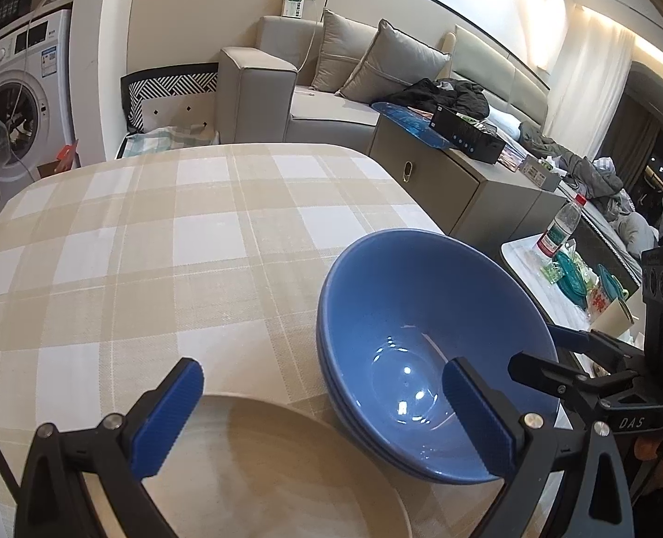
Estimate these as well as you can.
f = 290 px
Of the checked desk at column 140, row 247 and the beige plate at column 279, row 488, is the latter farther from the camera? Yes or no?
no

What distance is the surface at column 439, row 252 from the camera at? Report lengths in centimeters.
~20.7 cm

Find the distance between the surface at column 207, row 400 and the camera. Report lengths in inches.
~5.3 in

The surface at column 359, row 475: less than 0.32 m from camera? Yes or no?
yes

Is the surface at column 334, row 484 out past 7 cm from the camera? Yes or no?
yes

